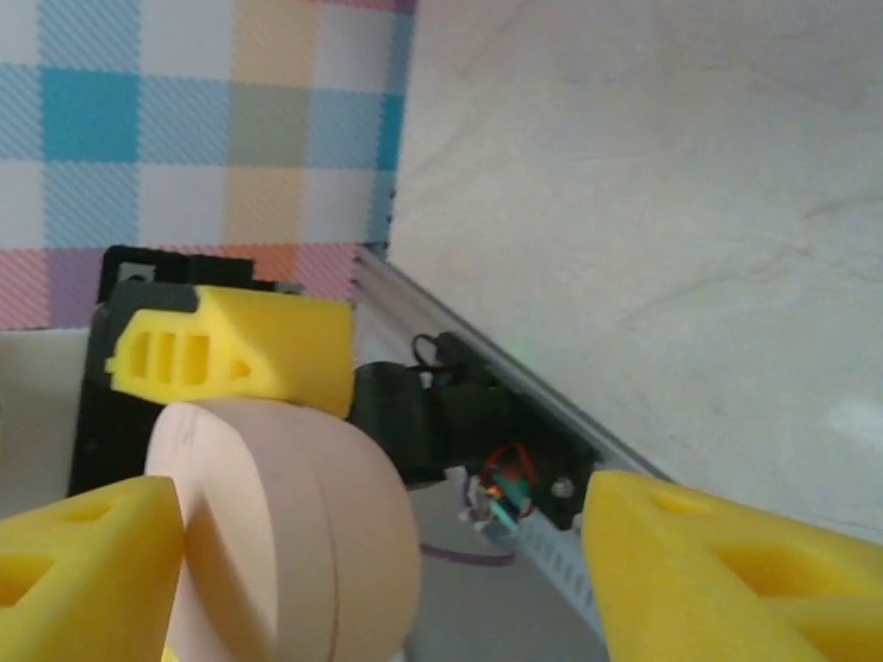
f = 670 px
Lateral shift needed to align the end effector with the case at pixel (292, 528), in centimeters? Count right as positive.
-1.1
